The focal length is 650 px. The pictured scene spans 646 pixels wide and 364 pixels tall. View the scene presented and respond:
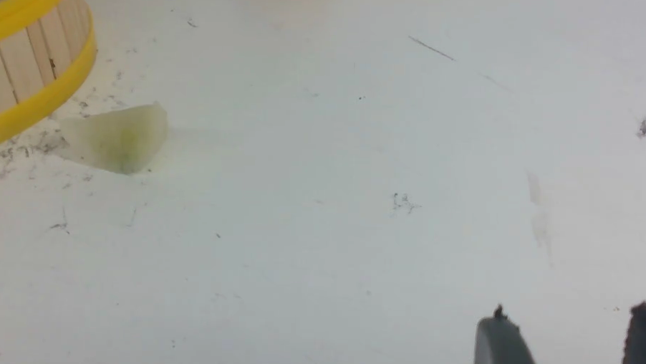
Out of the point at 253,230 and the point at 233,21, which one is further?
the point at 233,21

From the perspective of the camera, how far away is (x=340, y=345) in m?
0.254

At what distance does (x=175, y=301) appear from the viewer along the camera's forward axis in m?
0.270

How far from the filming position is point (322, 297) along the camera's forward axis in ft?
0.892

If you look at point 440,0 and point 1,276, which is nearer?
point 1,276

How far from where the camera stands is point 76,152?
341mm

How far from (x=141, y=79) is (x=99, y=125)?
73 millimetres

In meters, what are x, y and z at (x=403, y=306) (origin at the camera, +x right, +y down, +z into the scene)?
(0.034, 0.052, 0.269)

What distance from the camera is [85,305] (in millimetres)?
268

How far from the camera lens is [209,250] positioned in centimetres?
29.2

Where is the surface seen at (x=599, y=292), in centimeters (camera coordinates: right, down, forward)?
(11.7, 4.7, 27.5)

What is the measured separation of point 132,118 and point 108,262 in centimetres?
7.9

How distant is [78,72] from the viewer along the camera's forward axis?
15.27 inches

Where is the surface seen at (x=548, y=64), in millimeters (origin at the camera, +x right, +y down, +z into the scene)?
(142, -74, 416)

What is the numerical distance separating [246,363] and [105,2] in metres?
0.330

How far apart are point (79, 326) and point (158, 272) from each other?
3.9cm

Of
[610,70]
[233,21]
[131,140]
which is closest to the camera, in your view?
[131,140]

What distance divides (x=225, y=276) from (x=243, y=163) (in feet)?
0.254

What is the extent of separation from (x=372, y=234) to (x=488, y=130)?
107 mm

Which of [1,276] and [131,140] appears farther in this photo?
[131,140]

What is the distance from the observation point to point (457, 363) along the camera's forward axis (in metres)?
0.248

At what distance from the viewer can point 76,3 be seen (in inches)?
15.09

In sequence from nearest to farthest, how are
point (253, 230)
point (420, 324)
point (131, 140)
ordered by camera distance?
point (420, 324), point (253, 230), point (131, 140)
